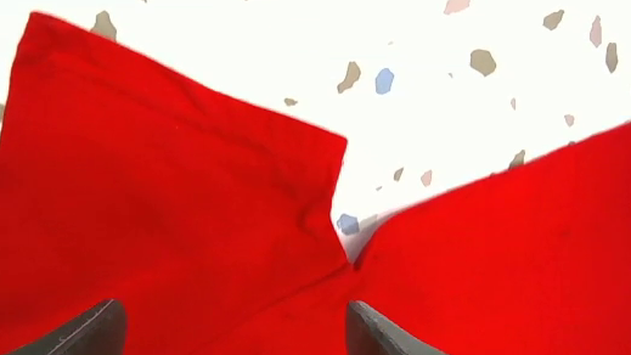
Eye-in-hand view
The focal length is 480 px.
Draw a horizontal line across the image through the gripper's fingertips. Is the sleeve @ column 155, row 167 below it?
no
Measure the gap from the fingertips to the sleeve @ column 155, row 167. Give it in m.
0.103 m
